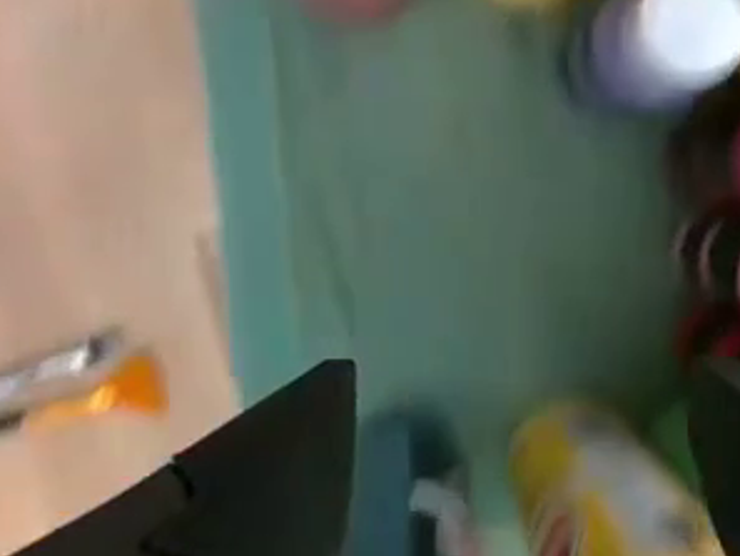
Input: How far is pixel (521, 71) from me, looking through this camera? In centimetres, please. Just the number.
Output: 27.6
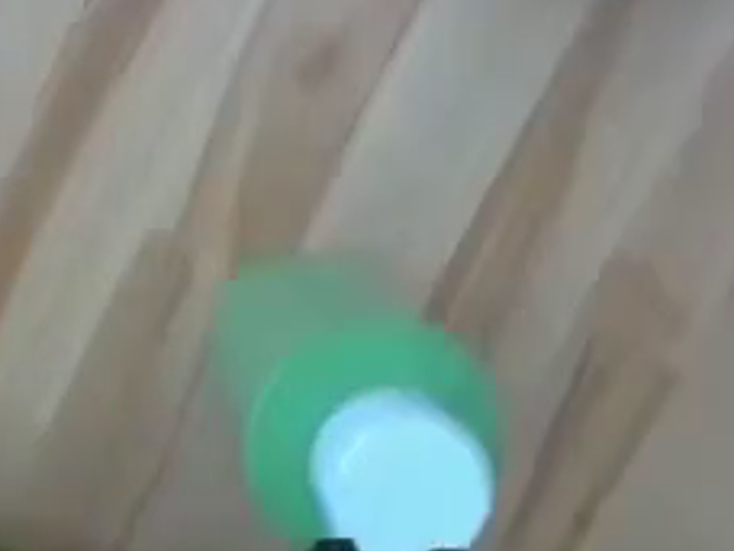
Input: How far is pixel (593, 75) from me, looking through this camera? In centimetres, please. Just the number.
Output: 33.6
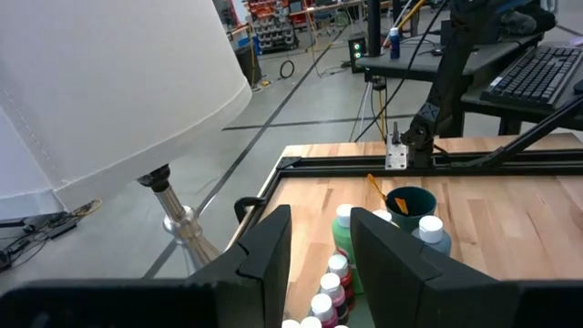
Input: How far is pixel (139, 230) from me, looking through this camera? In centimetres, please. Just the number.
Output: 217.0
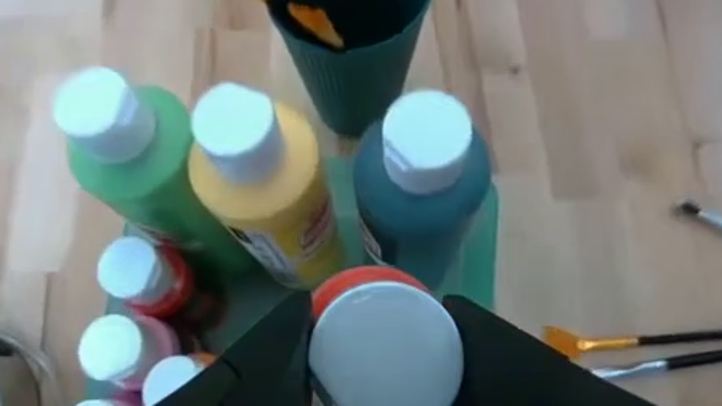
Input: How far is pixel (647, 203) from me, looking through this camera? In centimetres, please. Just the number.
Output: 32.2
